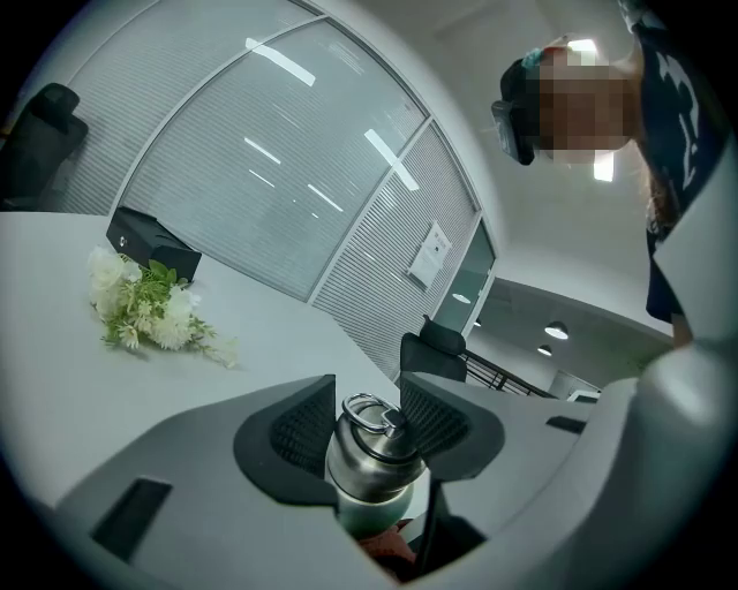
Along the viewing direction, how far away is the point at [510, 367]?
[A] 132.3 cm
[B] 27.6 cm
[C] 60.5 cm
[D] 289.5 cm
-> D
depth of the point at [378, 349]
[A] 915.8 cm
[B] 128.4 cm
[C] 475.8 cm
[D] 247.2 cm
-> B
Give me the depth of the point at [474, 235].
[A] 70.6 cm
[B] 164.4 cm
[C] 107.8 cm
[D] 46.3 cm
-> B
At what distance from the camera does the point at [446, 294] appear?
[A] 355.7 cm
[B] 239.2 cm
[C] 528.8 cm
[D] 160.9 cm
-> D
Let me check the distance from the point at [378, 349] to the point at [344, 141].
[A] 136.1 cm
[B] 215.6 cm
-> A
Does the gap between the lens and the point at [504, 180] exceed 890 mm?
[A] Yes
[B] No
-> A
